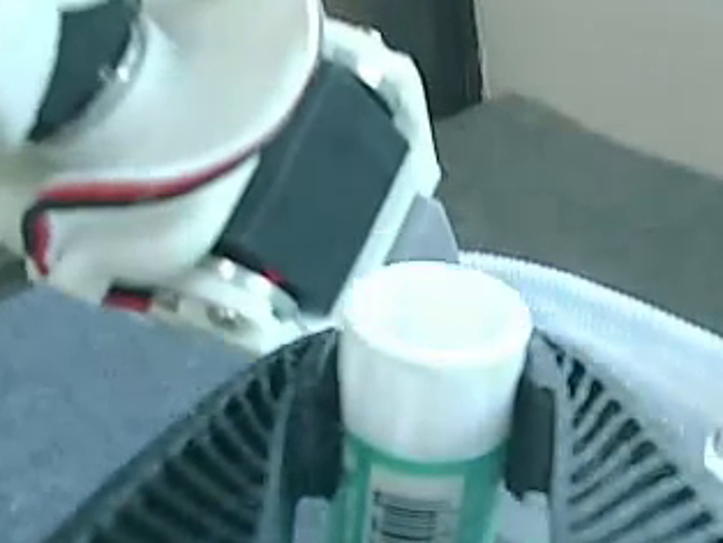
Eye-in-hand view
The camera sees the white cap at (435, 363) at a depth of 0.105 meters.
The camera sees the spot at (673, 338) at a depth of 0.177 meters.
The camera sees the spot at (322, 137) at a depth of 0.159 meters.
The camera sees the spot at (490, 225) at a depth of 0.617 meters.
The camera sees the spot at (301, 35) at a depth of 0.154 meters.
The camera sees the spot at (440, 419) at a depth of 0.108 meters.
